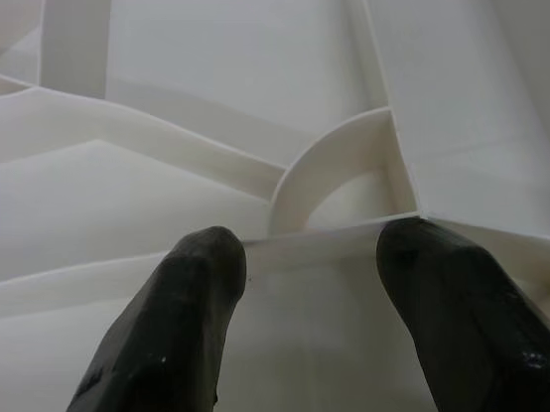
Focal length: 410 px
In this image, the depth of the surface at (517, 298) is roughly 2.4 inches.
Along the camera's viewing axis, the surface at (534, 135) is 5.1 inches out.
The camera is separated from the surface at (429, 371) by 3.1 inches.
